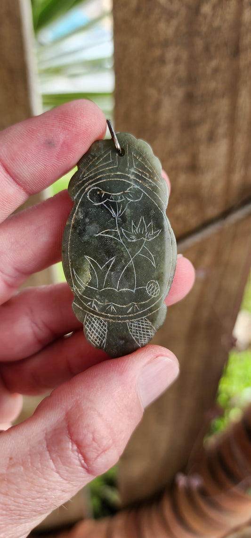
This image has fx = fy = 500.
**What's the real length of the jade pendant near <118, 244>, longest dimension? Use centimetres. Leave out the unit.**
5.8

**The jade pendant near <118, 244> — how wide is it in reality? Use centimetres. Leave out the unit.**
2.9

